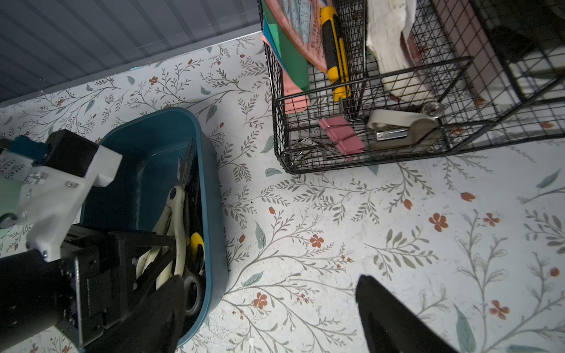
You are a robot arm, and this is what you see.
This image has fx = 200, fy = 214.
Query: Give the horizontal offset in the image from the fingertips to the dark teal storage box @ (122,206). (in millimeters) A rough figure will do.
Result: left by 219
Query: How far ahead, along the approach direction, is the dark teal storage box from the gripper fingers? (in millimeters) A rough figure will do.
Result: 170
